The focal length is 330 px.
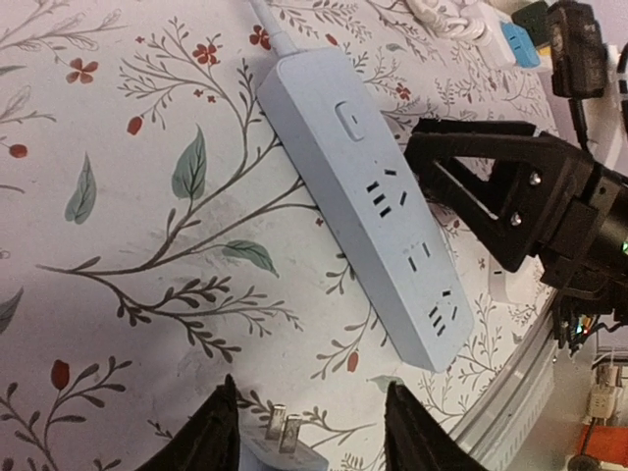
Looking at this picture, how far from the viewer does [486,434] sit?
0.738 feet

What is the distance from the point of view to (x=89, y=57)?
0.352ft

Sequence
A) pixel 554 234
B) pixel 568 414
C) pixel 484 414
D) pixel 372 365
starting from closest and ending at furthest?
pixel 554 234 < pixel 372 365 < pixel 484 414 < pixel 568 414

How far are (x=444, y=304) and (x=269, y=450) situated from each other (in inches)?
4.32

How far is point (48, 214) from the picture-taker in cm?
9.6

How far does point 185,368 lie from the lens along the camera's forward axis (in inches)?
4.60

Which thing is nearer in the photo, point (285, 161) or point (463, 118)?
point (285, 161)

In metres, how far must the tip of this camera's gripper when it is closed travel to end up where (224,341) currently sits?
0.049

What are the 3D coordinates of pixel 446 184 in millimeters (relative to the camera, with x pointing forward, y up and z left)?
(154, 23, -66)

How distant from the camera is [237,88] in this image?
14.4 cm

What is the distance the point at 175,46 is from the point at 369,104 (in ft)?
0.312

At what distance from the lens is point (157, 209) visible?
120mm

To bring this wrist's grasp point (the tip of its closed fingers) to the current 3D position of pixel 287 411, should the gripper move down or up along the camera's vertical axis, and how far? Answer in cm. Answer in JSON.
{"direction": "down", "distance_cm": 3.0}

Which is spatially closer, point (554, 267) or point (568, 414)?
point (554, 267)

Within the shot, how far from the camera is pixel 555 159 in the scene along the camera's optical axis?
0.376ft

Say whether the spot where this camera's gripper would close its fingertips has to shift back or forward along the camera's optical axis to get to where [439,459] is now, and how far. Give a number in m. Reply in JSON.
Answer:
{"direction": "back", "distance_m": 0.039}

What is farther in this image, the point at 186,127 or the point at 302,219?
the point at 302,219

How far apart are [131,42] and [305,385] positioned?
0.574ft

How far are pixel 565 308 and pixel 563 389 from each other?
13.9 centimetres

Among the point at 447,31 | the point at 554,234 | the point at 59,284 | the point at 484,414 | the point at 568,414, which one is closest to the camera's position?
the point at 59,284

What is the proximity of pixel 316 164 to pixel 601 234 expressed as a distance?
153mm

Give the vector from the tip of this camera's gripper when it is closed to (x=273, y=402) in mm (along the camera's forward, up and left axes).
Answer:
(40, -24, 17)

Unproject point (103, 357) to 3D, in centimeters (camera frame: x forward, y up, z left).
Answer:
(10.1, -4.6, 7.6)

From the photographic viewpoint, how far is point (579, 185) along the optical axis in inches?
4.53

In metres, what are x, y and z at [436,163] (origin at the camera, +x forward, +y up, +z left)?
(0.155, 0.033, -0.061)

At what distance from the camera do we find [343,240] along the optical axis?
0.156m

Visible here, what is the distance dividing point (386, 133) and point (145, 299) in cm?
12.7
